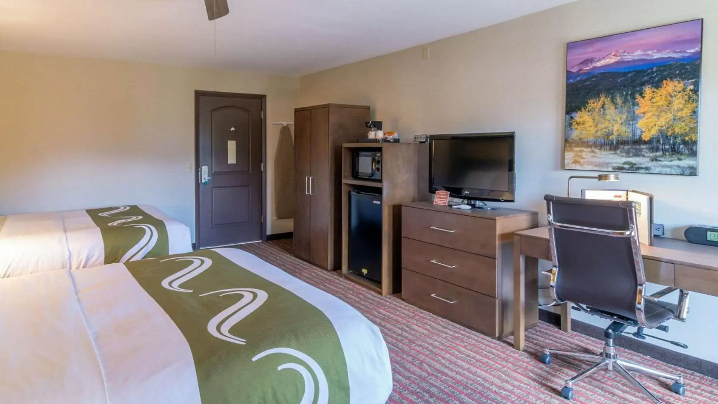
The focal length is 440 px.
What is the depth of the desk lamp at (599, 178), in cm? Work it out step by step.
Opposite edges: (566, 192), (618, 175)
Actual size ≈ 34.1 cm
Apparent size = √((618 - 566)² + (192 - 175)²) = 55 px
Distance from the camera = focal length · actual size / apparent size = 440 · 34.1 / 55 = 272.8 cm
